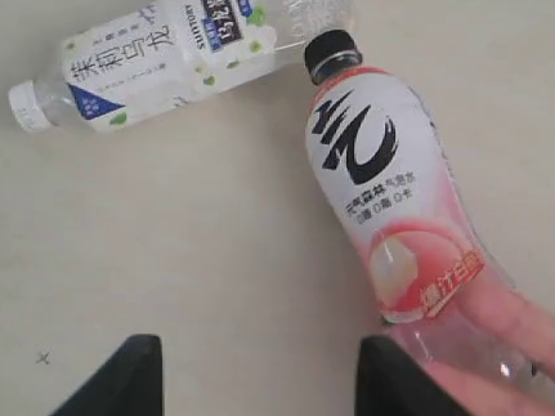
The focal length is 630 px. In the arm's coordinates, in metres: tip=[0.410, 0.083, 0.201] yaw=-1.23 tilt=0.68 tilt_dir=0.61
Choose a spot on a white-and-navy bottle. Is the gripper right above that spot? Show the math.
White-and-navy bottle: pixel (183, 31)
Going straight down, the gripper lands at: (342, 395)
Error right in the picture ≈ -0.082 m
Error up in the picture ≈ 0.196 m
Picture right, in the arm's axes = (cos(yaw), sin(yaw)) = (cos(-1.23), sin(-1.23)) = (0.334, -0.942)
Picture up, in the arm's axes = (-sin(yaw), cos(yaw)) = (0.942, 0.334)
Move = error right × picture right + error up × picture up = -0.082 × (0.334, -0.942) + 0.196 × (0.942, 0.334) = (0.157, 0.143) m
New position = tip + move = (0.410, 0.083) + (0.157, 0.143) = (0.567, 0.226) m
Distance to move = √(0.157² + 0.143²) = 0.212 m
Lined up (within 0.02 m)? 0.212 ≥ 0.02, so no
